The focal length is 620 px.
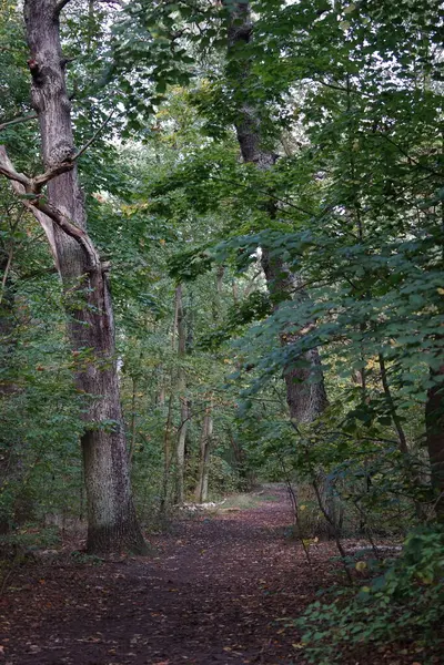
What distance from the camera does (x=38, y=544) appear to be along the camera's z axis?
7371mm

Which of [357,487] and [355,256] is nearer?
[355,256]

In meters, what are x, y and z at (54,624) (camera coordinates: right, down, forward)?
(-1.61, 2.82, 5.96)

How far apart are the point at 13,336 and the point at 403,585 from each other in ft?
14.3

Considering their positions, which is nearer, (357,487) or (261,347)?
(261,347)

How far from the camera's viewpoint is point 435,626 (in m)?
4.07

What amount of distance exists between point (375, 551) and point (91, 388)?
621 centimetres

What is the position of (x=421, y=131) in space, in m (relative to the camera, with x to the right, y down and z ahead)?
(1.77, -1.79, 5.50)

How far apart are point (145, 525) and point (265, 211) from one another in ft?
29.7

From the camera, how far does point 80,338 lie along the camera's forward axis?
991cm

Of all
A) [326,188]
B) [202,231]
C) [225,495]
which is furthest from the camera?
[225,495]

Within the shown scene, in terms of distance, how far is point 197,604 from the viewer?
7141mm

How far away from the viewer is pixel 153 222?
44.5 feet

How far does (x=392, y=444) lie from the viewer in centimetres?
514

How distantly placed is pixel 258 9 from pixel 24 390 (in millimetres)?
4240

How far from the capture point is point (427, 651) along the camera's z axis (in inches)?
152

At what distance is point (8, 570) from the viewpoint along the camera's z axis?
723 cm

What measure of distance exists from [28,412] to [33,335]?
83 centimetres

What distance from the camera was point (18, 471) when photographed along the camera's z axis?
7000mm

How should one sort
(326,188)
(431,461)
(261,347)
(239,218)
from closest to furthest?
(261,347), (431,461), (326,188), (239,218)

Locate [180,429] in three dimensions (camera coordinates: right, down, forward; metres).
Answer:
(-1.40, 3.28, 20.89)

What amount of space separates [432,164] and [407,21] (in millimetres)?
1715

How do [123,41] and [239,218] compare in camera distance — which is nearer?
[123,41]
